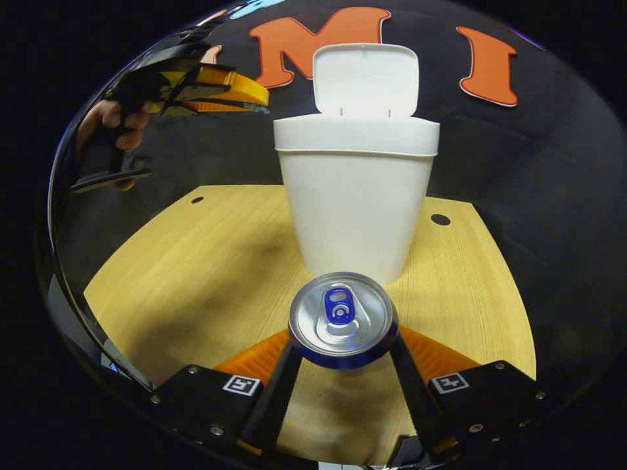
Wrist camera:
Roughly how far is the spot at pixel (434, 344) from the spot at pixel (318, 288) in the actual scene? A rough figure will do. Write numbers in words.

eight centimetres

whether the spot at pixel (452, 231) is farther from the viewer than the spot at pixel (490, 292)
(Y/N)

Y

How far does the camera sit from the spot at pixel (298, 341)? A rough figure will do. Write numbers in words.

ten centimetres

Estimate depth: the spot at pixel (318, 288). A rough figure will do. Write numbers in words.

twelve centimetres

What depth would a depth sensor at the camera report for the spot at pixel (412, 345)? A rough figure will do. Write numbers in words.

ten centimetres

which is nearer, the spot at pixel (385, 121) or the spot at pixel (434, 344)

the spot at pixel (434, 344)

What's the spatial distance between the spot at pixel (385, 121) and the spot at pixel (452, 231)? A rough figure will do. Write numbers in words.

thirty-seven centimetres

